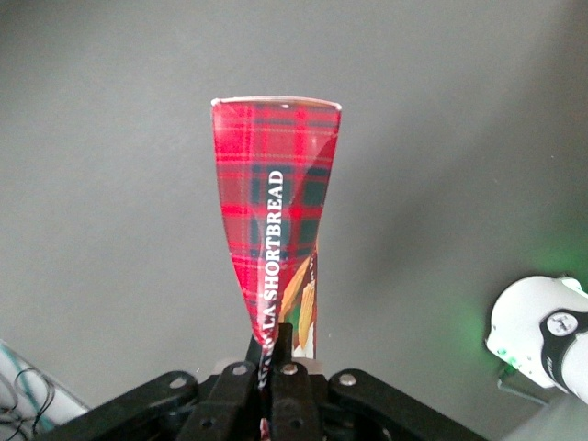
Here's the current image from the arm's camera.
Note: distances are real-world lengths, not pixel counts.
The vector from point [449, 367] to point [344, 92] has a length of 525 mm.
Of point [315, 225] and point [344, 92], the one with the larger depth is point [344, 92].
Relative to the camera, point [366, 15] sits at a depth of 504 mm.
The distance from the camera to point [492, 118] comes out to 550 mm.
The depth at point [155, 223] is 562 mm.
